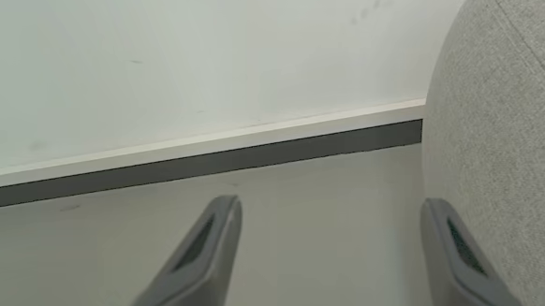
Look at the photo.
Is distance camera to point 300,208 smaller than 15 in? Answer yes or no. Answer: No.
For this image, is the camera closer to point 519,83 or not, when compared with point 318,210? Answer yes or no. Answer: Yes.
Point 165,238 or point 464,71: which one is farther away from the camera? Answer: point 165,238
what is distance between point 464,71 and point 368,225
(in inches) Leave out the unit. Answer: 13.3
